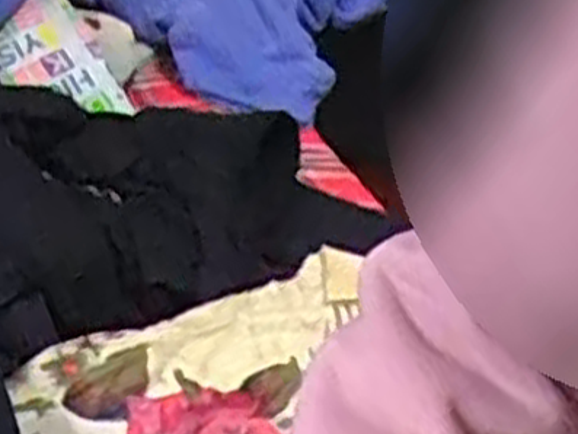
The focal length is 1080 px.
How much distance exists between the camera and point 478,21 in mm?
1774

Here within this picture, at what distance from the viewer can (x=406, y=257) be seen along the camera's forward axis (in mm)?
415

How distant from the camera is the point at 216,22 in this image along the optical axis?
1.251m

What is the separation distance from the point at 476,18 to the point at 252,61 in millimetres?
687

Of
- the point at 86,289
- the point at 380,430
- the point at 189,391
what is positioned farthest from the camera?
the point at 86,289

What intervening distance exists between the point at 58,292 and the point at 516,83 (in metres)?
1.237

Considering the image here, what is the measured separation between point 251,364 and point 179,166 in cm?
20.4

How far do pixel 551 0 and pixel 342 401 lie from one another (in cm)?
153.3

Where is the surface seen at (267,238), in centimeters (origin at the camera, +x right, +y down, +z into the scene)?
(-1.9, 1.8, 91.6)

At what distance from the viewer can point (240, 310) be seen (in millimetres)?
787

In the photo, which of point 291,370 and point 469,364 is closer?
point 469,364

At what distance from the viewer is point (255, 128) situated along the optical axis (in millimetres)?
960

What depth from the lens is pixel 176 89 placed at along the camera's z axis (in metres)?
1.171

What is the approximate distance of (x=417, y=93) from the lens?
1.758 metres

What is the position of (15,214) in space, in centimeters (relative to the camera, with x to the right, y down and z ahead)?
(-18.9, -0.1, 73.8)

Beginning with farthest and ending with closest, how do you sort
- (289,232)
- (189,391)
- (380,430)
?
(289,232) > (189,391) > (380,430)

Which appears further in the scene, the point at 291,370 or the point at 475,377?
the point at 291,370

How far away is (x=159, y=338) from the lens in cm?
72.6

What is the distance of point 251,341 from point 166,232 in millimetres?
131

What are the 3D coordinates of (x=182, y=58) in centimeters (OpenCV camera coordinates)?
(-11.6, -17.3, 117.8)

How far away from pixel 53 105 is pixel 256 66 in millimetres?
323

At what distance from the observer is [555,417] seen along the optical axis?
1.315 feet

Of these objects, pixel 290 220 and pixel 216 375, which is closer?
pixel 216 375
